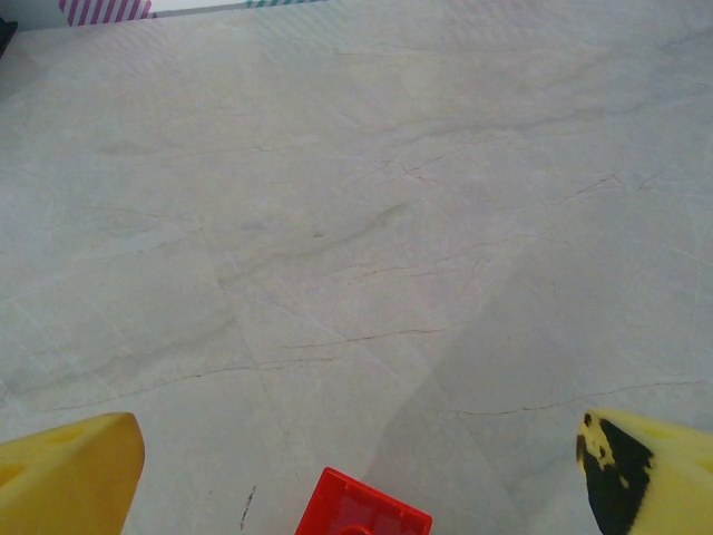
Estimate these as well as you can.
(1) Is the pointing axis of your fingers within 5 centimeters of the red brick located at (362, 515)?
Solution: Yes.
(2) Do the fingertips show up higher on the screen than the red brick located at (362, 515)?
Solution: Yes.
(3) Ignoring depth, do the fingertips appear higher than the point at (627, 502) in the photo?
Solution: Yes.
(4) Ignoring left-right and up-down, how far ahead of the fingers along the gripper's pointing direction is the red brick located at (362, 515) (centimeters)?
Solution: 0.7 centimeters.
